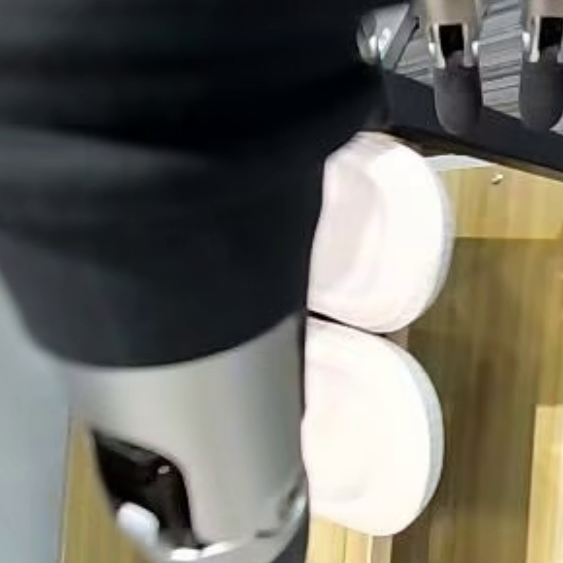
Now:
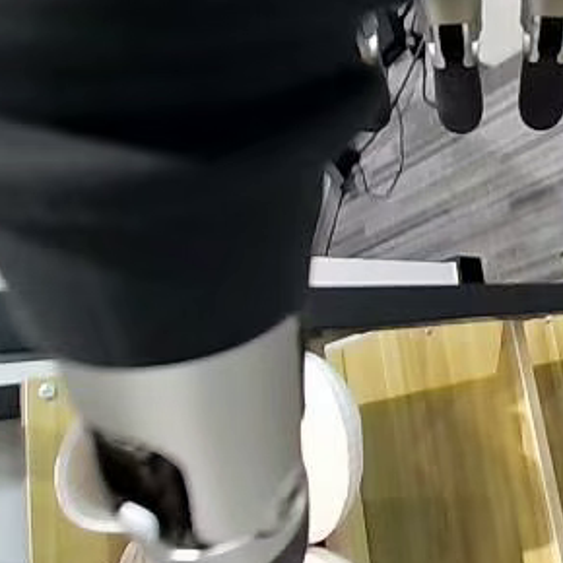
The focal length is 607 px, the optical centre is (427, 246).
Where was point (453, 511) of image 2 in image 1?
[475, 356]
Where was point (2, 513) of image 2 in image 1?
hidden
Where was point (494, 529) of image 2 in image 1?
[512, 380]
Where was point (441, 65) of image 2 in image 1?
on the gripper
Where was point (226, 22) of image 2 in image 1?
on the gripper
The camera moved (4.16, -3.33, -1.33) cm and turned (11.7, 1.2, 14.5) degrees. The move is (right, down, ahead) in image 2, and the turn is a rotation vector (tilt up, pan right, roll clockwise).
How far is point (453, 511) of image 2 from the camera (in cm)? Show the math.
Same point in image 1: (475, 356)
Lens distortion: small
With the camera's turn undone = (475, 356) rotated by (-11.7, -1.2, -14.5) degrees = (508, 474)
Shift in x = 508 − 453 = 55 px
Pixels from centre = 508 − 427 = 81 px
Depth = (focal length × move right − pixels from centre × move ahead) / shift = (607 × 4.16 − 81 × (-1.33)) / 55 = (2525.12 − (-107.73)) / 55 = 2632.85 / 55 = 47.9 cm
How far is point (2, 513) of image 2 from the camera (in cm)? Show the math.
Same point in image 1: hidden, so can't triangulate
Estimated depth ≈ 39.4 cm
